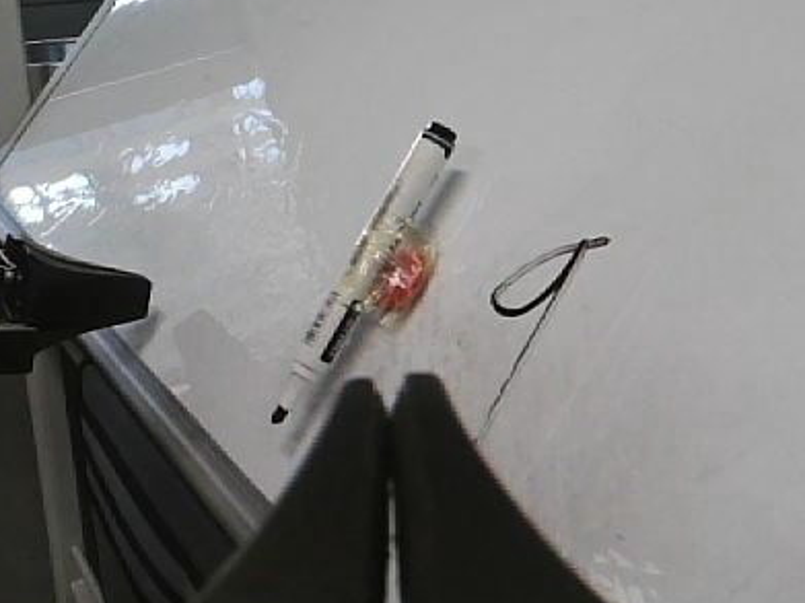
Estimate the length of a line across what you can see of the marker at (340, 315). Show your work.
Physical span ≈ 13.5 cm
Edge pixels: (283, 420), (445, 127)
Span in pixels = √((445 − 283)² + (420 − 127)²) = 335 px
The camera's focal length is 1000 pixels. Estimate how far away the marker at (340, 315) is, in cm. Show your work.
Distance from the camera = focal length × physical span ÷ span in pixels = 1000 × 13.5 ÷ 335 = 40.3 cm
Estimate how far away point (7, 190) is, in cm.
86.3
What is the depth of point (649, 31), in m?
0.384
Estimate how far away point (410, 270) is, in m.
0.404
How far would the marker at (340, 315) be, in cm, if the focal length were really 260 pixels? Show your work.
Distance from the camera = focal length × physical span ÷ span in pixels = 260 × 13.5 ÷ 335 = 10.5 cm
